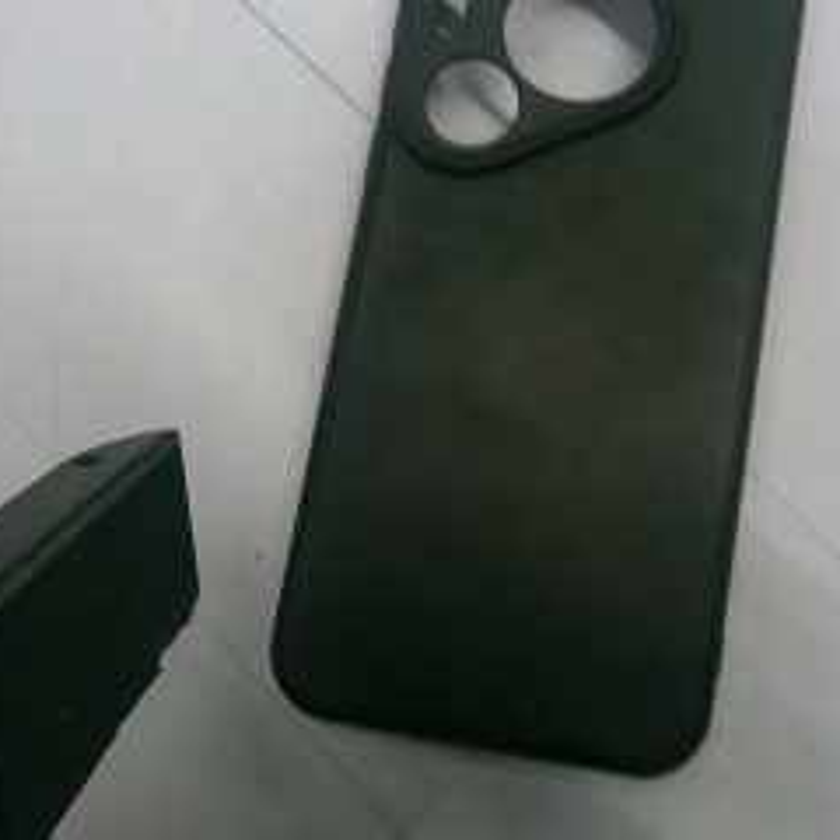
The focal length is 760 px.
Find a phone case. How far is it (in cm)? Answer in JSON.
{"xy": [502, 617], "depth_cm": 13.1}
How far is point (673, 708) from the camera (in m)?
0.129
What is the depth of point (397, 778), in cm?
13.8
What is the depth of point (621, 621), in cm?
13.1
